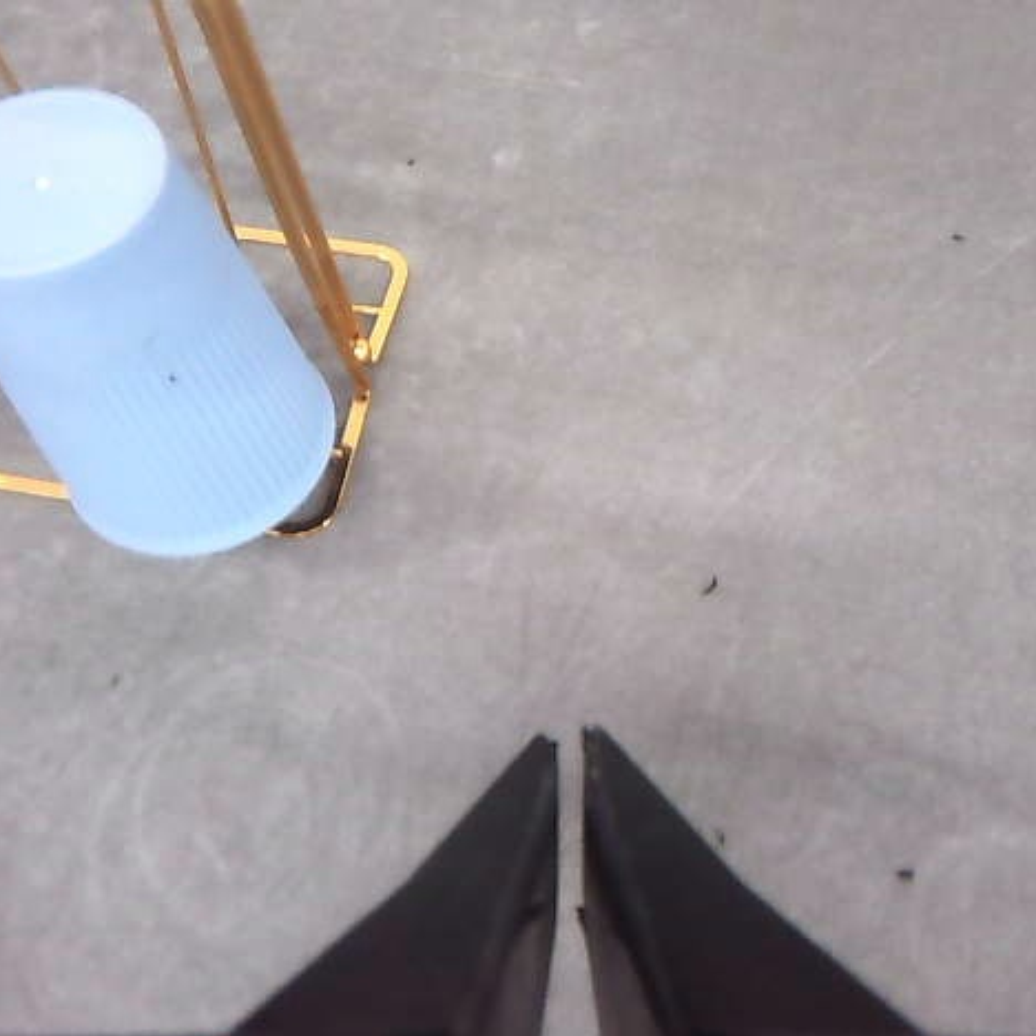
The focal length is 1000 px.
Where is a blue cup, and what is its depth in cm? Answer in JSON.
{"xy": [153, 370], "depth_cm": 23.8}
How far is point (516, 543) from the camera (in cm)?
34.4
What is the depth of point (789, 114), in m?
0.434
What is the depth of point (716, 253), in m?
0.400
